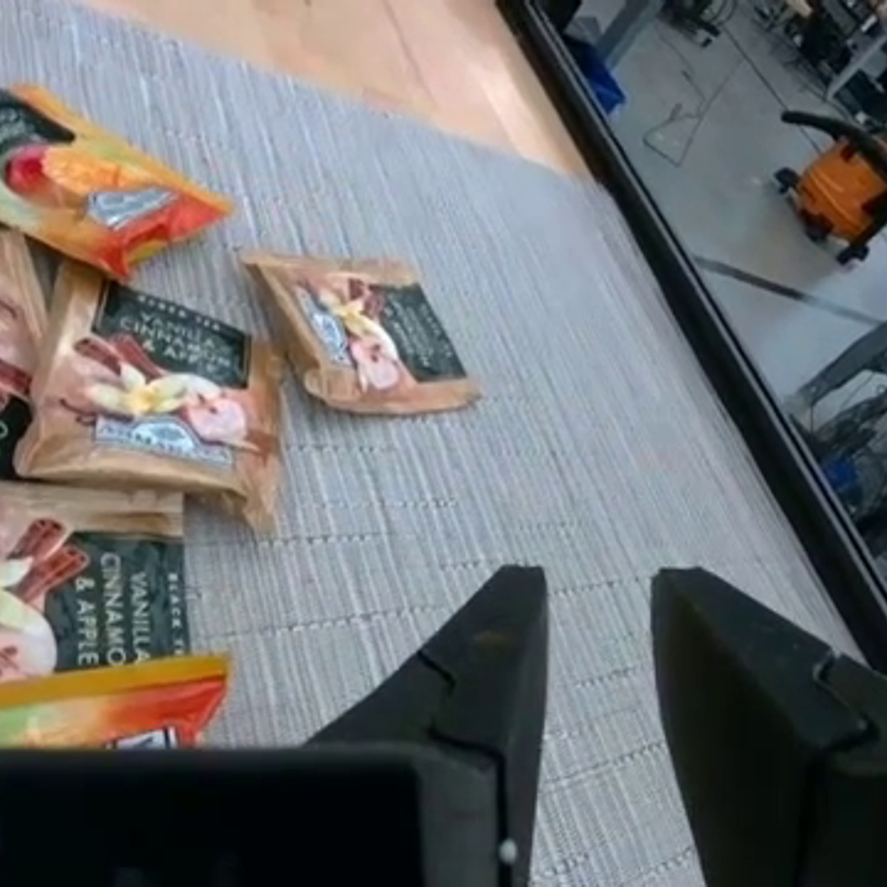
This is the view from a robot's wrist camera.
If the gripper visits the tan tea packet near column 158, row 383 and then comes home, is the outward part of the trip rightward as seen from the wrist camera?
no
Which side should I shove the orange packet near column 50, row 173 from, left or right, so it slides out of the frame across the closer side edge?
right
